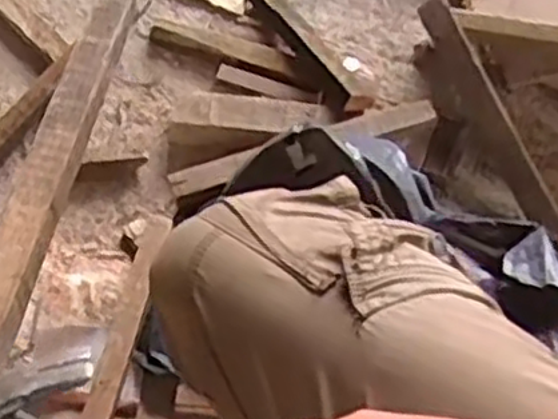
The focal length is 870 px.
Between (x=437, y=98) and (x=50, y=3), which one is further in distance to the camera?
(x=50, y=3)

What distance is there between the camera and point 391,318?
20.00 inches

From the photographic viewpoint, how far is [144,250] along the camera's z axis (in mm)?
796

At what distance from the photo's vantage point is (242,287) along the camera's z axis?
0.55 meters

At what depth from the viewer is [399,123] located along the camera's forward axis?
885mm

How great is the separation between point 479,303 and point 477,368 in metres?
0.06

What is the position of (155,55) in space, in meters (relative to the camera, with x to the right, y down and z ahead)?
(-0.140, -0.174, 0.974)

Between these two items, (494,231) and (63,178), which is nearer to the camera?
(63,178)

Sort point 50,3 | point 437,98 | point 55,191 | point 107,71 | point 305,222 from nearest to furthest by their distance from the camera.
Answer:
1. point 55,191
2. point 107,71
3. point 305,222
4. point 437,98
5. point 50,3

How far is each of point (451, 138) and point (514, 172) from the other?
71mm

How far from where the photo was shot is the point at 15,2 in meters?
0.97

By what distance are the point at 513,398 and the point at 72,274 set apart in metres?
0.47

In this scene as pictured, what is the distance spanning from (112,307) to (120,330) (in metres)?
0.03

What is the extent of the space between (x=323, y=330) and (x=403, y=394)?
58 mm

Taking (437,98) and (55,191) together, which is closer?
(55,191)

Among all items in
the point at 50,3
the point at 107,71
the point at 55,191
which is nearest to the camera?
the point at 55,191

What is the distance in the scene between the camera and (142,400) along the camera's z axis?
754mm

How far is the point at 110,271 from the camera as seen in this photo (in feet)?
2.73

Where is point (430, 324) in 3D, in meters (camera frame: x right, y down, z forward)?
(0.085, 0.065, 0.504)

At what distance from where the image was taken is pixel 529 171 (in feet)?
2.91

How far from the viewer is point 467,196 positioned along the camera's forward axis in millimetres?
929

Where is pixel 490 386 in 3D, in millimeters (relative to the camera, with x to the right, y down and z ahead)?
(114, 95, 486)

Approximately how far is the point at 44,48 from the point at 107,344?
1.191ft
